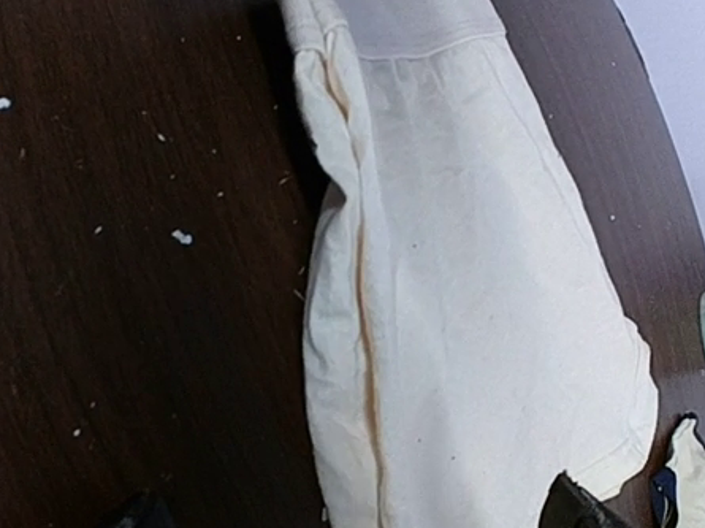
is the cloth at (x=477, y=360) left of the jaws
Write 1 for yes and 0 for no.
0
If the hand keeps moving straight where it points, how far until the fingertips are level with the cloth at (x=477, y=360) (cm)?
7.3
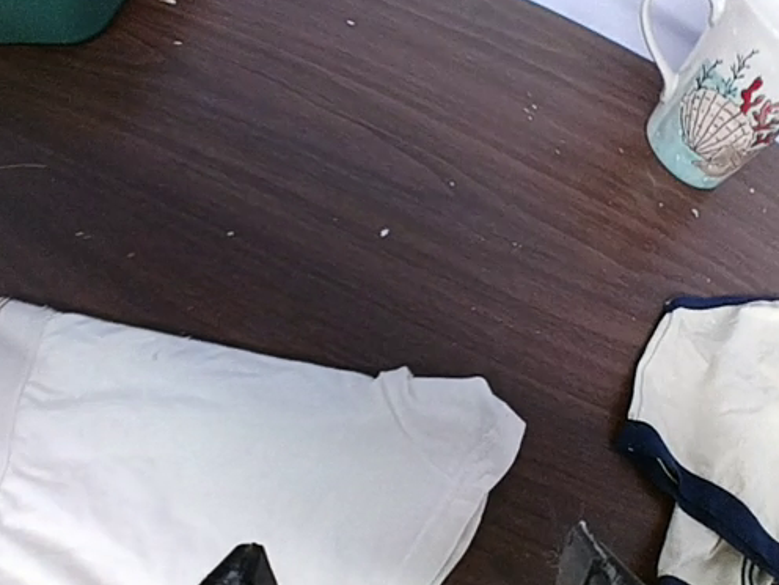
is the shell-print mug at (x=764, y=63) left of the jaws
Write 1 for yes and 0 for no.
0
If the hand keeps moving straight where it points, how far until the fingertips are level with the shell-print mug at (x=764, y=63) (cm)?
21.5
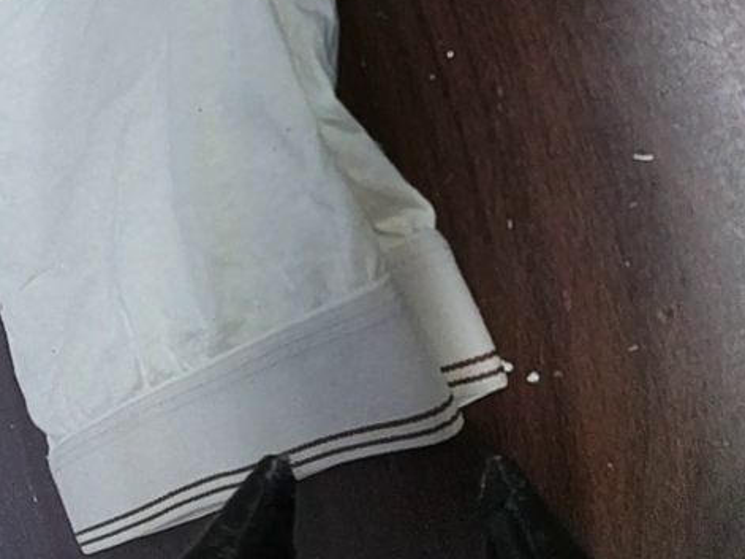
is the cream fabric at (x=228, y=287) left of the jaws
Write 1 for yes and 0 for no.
1
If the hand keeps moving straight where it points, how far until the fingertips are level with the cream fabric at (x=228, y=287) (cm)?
3.6
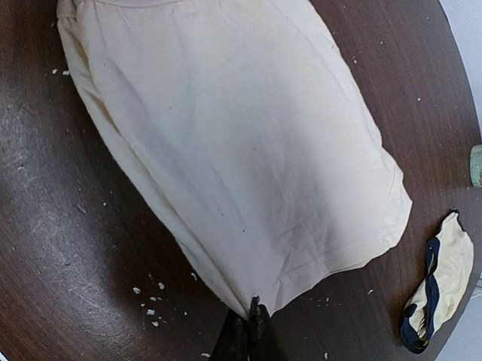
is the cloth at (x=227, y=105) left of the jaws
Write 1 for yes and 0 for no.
1
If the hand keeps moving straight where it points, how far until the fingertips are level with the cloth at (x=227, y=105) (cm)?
7.1
